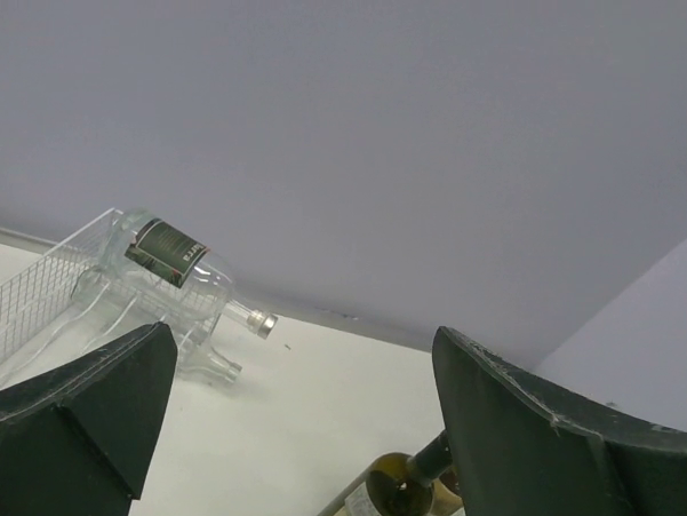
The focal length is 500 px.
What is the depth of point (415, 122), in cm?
70.1
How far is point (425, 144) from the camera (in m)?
0.728
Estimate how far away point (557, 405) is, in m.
0.084
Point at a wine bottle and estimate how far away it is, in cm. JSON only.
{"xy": [160, 262], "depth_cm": 58.9}
